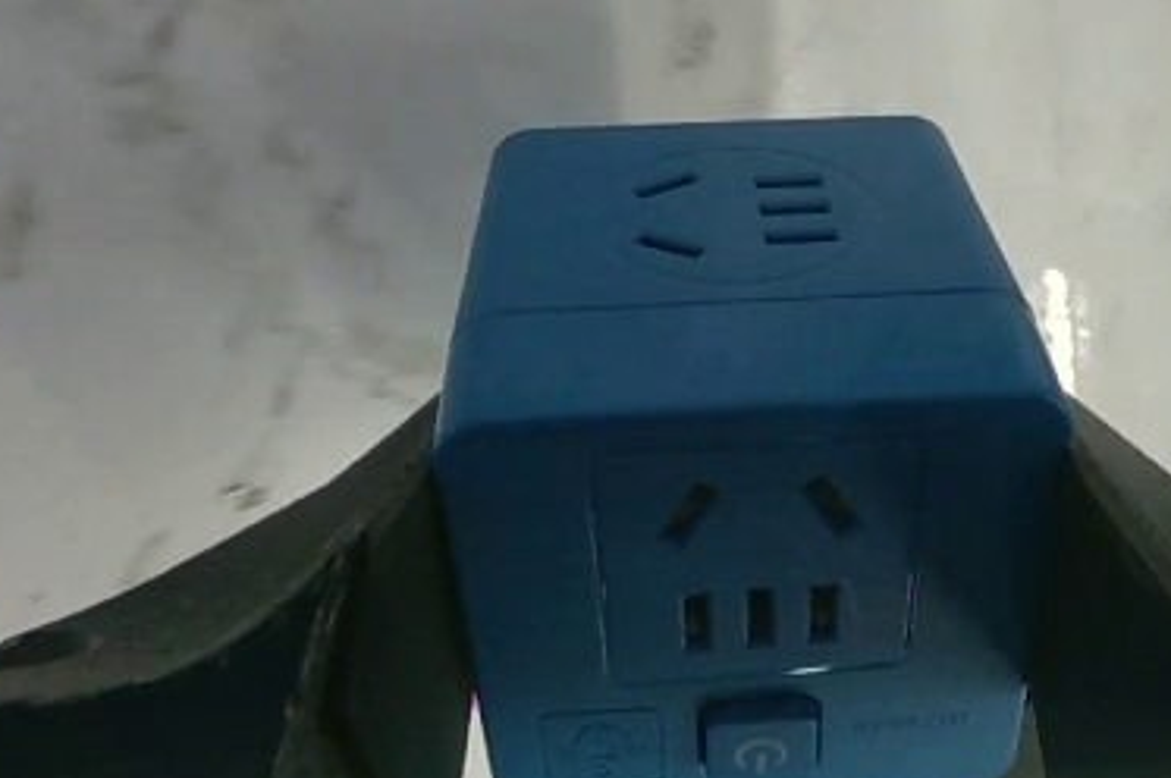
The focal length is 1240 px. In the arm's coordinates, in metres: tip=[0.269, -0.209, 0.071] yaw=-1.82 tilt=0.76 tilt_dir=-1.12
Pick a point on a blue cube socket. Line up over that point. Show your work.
Blue cube socket: at (751, 437)
Going straight down, the gripper lands at: (759, 405)
Offset right in the picture ≈ -0.021 m
Offset up in the picture ≈ 0.018 m, ignoring height (the point only appears below the landing spot because of the viewpoint)
Picture right, in the arm's axes = (cos(yaw), sin(yaw)) = (cos(-1.82), sin(-1.82)) = (-0.247, -0.969)
Picture up, in the arm's axes = (-sin(yaw), cos(yaw)) = (0.969, -0.247)
Move = offset right × picture right + offset up × picture up = -0.021 × (-0.247, -0.969) + 0.018 × (0.969, -0.247) = (0.023, 0.016) m
Target = tip + move = (0.269, -0.209) + (0.023, 0.016) = (0.292, -0.193) m
Length of the move = √(0.023² + 0.016²) = 0.028 m
Lined up already (within 0.02 m)? 0.028 ≥ 0.02, so no
